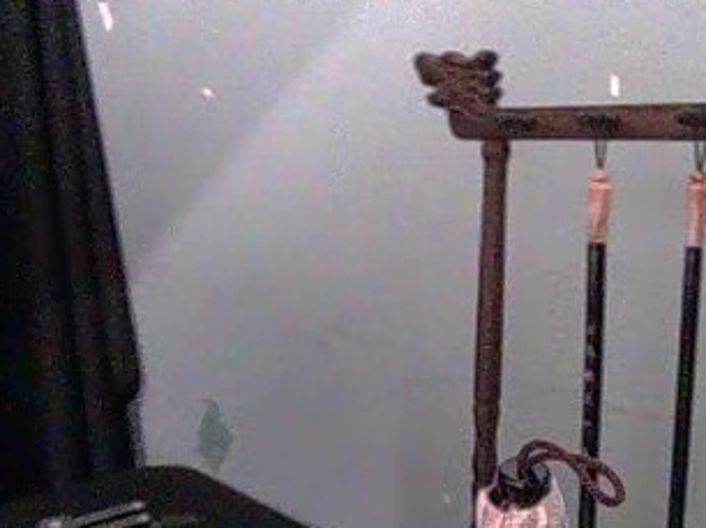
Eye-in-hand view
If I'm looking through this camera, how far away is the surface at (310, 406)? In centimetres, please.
The surface at (310, 406) sits about 78.1 centimetres away.
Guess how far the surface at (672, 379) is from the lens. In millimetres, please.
486 millimetres.
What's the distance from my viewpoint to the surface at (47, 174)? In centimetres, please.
Roughly 100.2 centimetres.
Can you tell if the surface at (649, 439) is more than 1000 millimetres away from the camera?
No
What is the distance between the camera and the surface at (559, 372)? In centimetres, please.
55.2 centimetres, roughly.
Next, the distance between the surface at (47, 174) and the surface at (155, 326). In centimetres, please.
Just about 19.0 centimetres.
